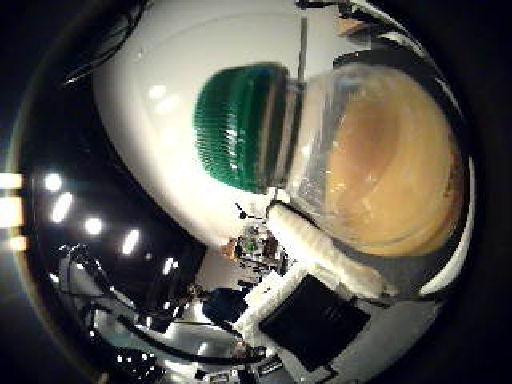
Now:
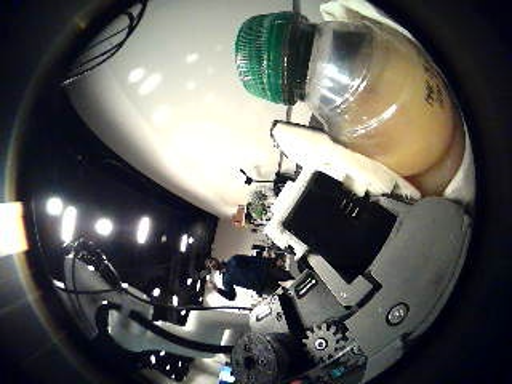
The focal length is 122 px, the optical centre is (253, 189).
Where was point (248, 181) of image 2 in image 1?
[242, 216]
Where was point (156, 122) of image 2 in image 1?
[166, 145]
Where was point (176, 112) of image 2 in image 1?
[187, 142]
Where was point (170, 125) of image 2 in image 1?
[179, 152]
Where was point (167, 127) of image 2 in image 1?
[176, 152]
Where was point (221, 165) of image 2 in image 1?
[219, 196]
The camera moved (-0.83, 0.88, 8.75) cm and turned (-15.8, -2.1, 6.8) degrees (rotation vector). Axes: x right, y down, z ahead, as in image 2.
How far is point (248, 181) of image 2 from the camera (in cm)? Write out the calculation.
In image 1: (242, 216)
Lens distortion: small
Corrected for the turn = (242, 216) rotated by (15.8, 2.1, -6.8) degrees = (248, 183)
Disparity in y = 183 - 181 = 2 px, too small to triangulate
Estimated depth: about 145.1 cm
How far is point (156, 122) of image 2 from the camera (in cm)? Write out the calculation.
In image 1: (166, 145)
Lens distortion: too large to triangulate
Estimated depth: about 87.1 cm
